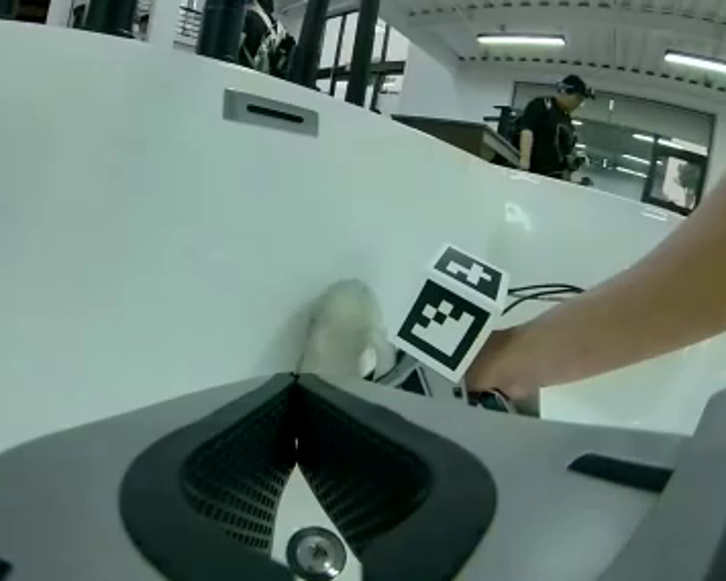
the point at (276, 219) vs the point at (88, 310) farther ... the point at (276, 219)
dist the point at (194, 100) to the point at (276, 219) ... 5.4 inches
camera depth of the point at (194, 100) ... 7.4 inches
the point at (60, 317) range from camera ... 6.7 inches
